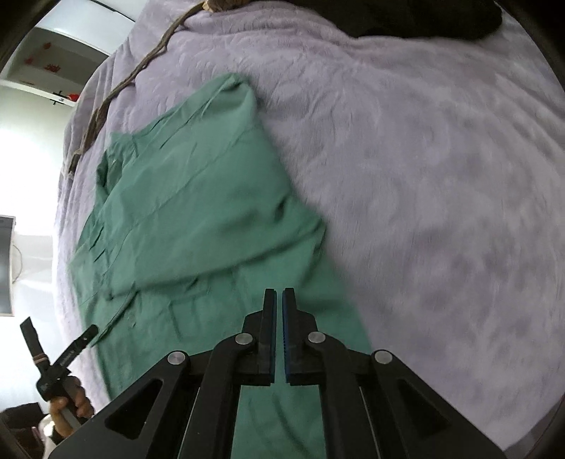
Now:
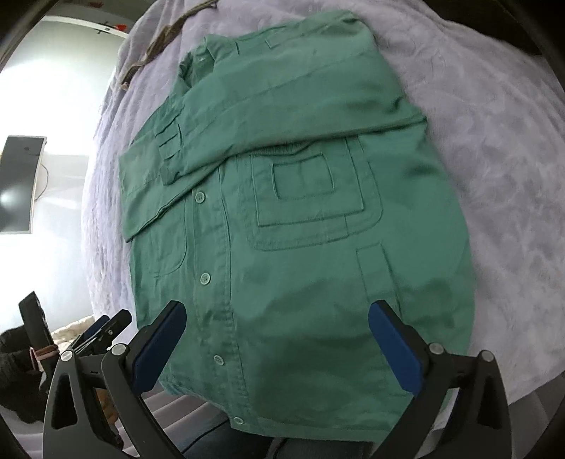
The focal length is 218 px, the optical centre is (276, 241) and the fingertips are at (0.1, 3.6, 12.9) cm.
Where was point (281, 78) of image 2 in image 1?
[165, 193]
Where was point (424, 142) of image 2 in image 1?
[315, 266]
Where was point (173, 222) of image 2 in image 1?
[119, 338]
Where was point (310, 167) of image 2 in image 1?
[202, 306]
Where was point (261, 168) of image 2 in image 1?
[160, 308]
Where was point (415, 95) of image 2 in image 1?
[309, 183]
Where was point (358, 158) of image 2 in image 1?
[244, 294]
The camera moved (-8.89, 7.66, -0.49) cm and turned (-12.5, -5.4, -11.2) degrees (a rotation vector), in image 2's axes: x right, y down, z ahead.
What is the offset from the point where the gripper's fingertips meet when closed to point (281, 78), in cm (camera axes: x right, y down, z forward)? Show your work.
Match in image 1: (165, 193)
Lens distortion: too large to triangulate
Estimated depth ≈ 20.4 cm
Right of the camera ≈ 0.6 cm
Down from the camera ≈ -19.2 cm
From the fingertips = (right, down, depth) - fingertips = (0.6, -19.2, 20.4) - (0.1, 3.6, 12.9) = (0.5, -22.8, 7.5) cm
Is that point where the fingertips would close? no
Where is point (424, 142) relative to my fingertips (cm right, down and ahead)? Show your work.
Match in image 1: (315, 266)
Lens distortion: too large to triangulate
Estimated depth ≈ 14.0 cm
Right of the camera ≈ 12.7 cm
Down from the camera ≈ -8.5 cm
From the fingertips = (right, down, depth) - fingertips = (12.7, -8.5, 14.0) - (0.1, 3.6, 12.9) = (12.6, -12.1, 1.1) cm
Is that point where the fingertips would close? no
